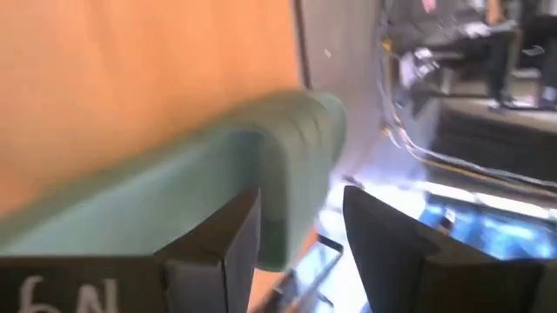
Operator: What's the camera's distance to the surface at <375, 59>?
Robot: roughly 269 cm
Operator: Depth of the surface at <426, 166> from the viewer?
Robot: roughly 475 cm
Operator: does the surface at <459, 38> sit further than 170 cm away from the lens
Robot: yes
